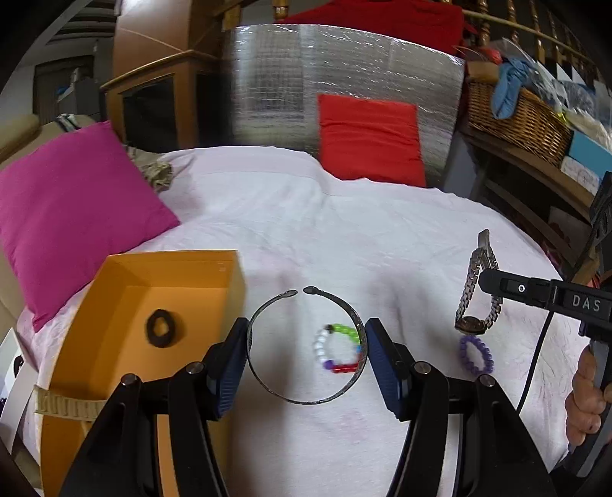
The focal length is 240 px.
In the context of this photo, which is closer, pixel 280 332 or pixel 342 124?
pixel 280 332

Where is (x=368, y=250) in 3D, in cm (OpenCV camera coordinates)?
(10.0, -1.8, 36.2)

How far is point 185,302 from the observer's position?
264 millimetres

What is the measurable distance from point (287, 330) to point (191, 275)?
135 mm

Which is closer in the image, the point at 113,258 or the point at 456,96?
the point at 113,258

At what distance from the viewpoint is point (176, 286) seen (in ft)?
0.92

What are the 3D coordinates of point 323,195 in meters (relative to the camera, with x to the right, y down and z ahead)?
(0.041, -0.153, 0.522)

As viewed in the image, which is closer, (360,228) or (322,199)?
(360,228)

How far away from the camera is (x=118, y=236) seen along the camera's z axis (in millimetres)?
323

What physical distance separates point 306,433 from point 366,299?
0.18 meters

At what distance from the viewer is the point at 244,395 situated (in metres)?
0.19

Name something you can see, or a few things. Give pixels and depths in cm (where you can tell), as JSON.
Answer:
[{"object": "watch", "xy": [474, 302], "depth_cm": 27.6}, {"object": "purple bead bracelet", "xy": [476, 354]}, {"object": "magenta cushion", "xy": [73, 207]}, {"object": "beige strap", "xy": [65, 405]}, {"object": "multicoloured bead bracelet", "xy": [339, 349]}, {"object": "wicker basket", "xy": [516, 115]}]

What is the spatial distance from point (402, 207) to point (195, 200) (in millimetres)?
497

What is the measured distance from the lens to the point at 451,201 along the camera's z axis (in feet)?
1.94

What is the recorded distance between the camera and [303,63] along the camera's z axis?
67.1 centimetres

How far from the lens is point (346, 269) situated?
1.070 ft

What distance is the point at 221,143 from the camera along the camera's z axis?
0.91 meters

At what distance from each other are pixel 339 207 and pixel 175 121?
693mm
